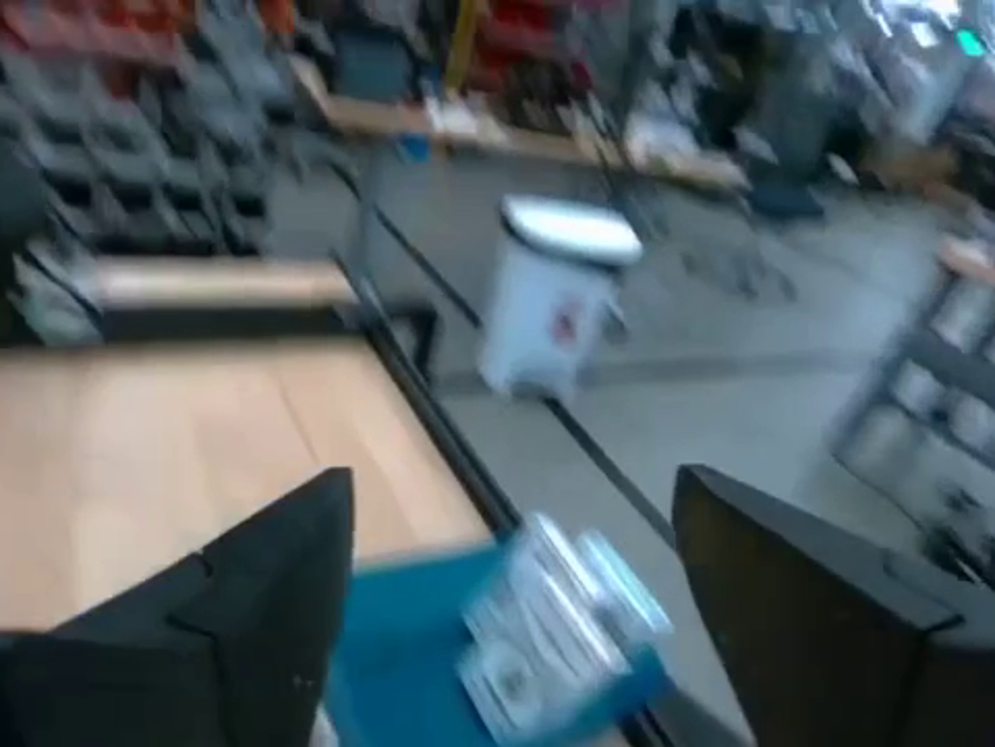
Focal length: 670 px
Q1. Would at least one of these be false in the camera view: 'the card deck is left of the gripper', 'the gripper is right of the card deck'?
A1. yes

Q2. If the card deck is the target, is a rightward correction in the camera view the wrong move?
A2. no

